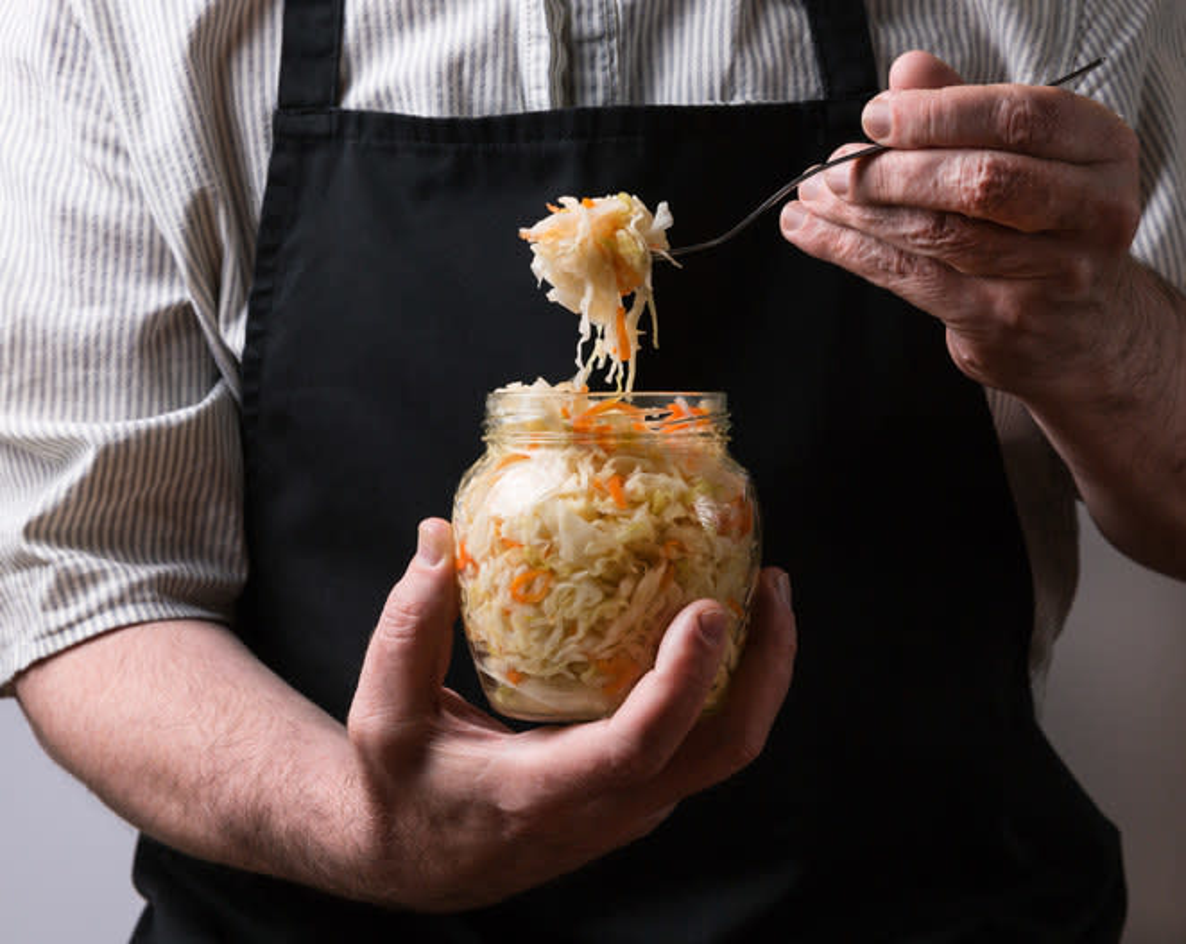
What is the depth value of the metal fork? In centimeters, please.

62.3 cm

Tell me the distance from the viewpoint to the spot at (1020, 316). In centimeters, please.

64.7 cm

Check whether the spot at (538, 514) lies at a greater depth than the spot at (309, 74). (Y/N)

N

Give me the depth of the spot at (391, 744). In centimeters, please.

61.9 cm

What's the range from the camera to the jar rim? In centimeters, please.

61.7 cm

In three-dimensional space, how far apart are the jar rim near (613, 394) and the metal fork near (823, 167)? In centimeters, please.

10.0 cm

